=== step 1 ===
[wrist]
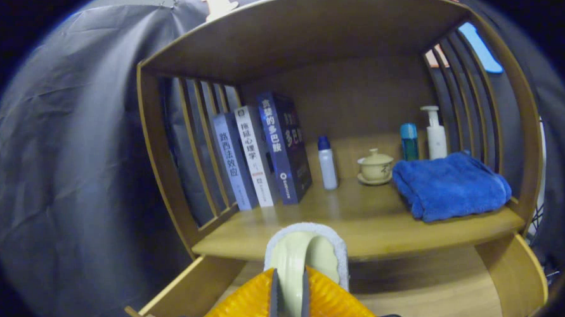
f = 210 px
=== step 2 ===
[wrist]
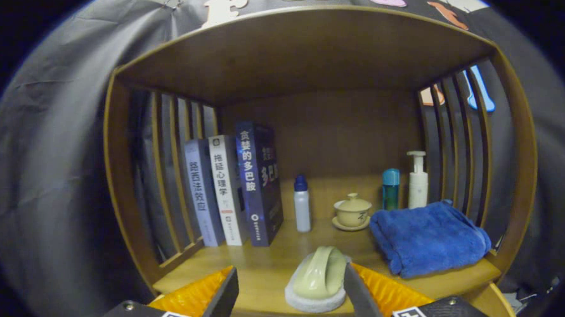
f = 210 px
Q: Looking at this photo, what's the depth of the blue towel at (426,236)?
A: 8.5 inches
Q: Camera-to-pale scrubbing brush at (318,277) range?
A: 7.0 inches
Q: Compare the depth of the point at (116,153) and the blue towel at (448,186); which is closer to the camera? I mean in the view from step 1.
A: the blue towel at (448,186)
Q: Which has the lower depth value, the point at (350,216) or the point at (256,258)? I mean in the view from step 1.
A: the point at (256,258)
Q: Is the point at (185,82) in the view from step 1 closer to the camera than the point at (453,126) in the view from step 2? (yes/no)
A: no
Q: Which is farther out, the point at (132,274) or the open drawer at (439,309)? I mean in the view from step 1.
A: the point at (132,274)
